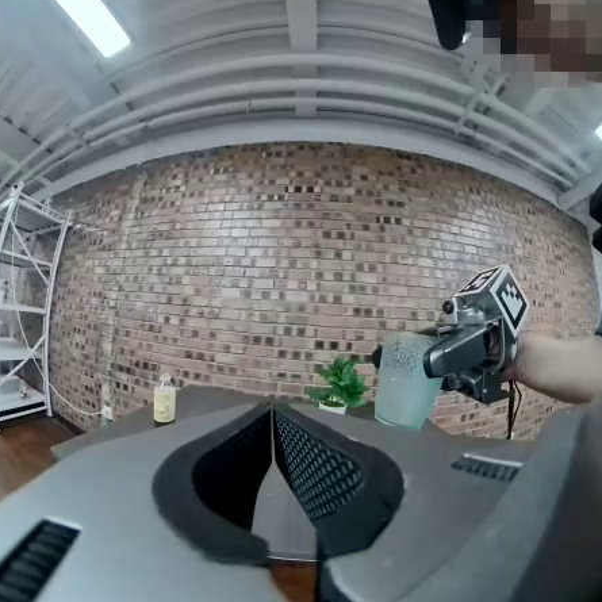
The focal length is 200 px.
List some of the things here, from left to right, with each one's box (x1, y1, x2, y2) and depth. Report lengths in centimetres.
clear bottle: [153, 373, 177, 426]; 48.2 cm
green potted plant: [310, 356, 368, 414]; 67.1 cm

